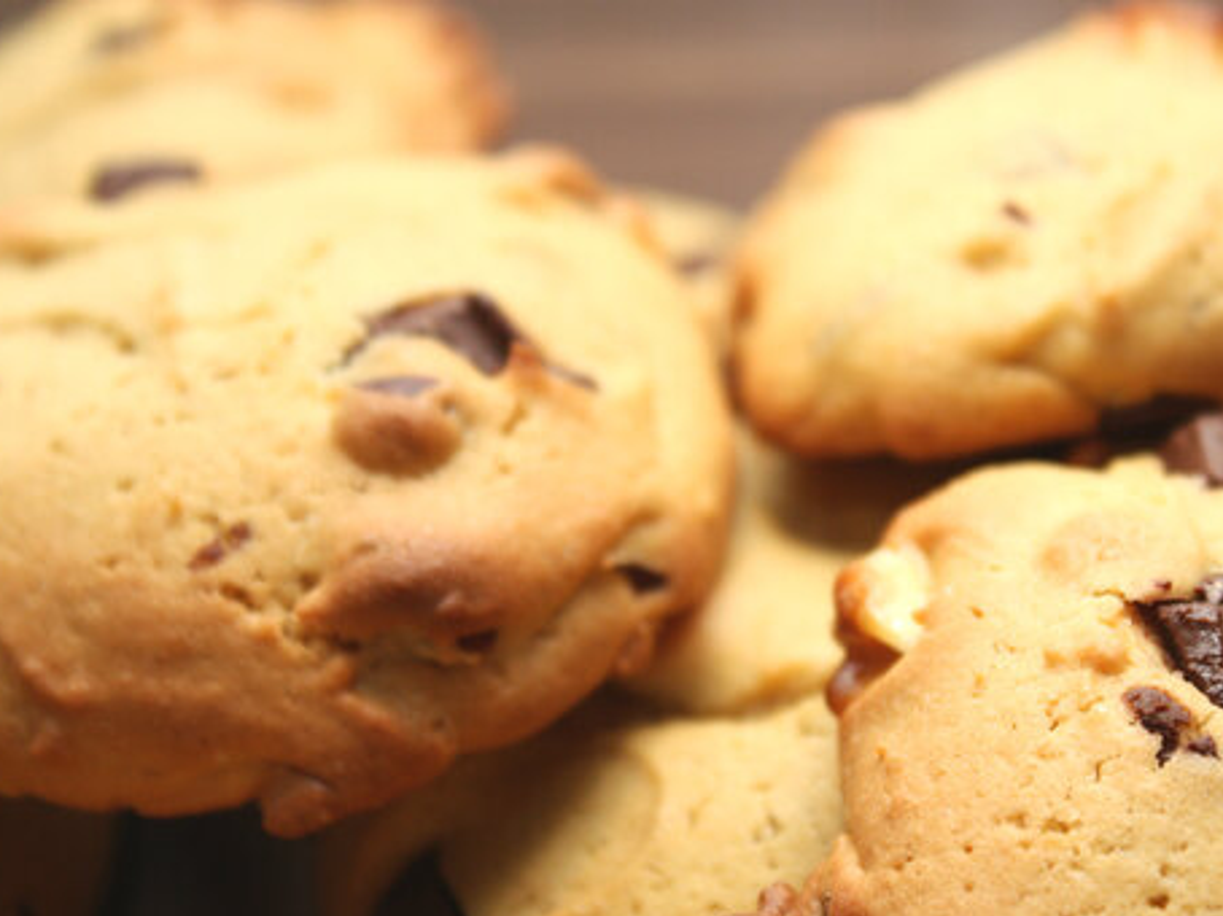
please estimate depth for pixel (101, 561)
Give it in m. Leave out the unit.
0.173
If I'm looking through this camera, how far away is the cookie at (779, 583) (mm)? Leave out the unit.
197
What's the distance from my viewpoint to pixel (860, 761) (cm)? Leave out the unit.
16.8
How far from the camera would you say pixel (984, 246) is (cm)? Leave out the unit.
19.4
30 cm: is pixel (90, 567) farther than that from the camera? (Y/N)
N
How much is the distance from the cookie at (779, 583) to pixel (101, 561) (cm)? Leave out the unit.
5.2
